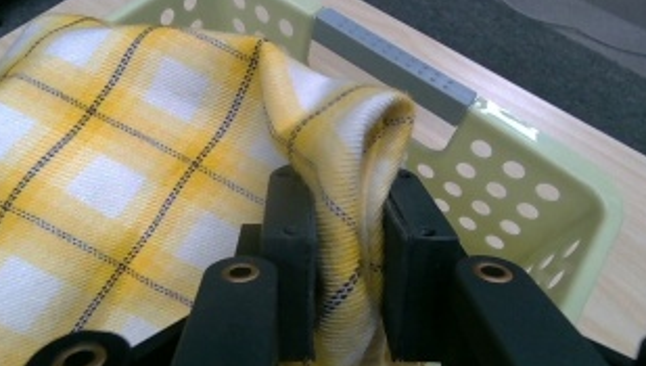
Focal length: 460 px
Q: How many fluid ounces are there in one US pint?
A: There are 16 US fluid ounces in one US pint.
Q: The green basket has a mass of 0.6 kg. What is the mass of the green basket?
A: 0.6 kg
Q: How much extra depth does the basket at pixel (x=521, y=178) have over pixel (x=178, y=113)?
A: The basket at pixel (x=521, y=178) is farther by 0.092m.
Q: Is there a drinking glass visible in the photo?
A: No, there is no drinking glass visible in the photo.
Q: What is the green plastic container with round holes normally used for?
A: Holding or carrying household items
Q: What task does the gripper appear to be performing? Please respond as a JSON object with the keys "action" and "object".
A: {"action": "gripping", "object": "yellow and white checked cloth"}
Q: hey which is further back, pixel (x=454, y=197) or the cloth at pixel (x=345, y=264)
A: Pixel (x=454, y=197) is further away.
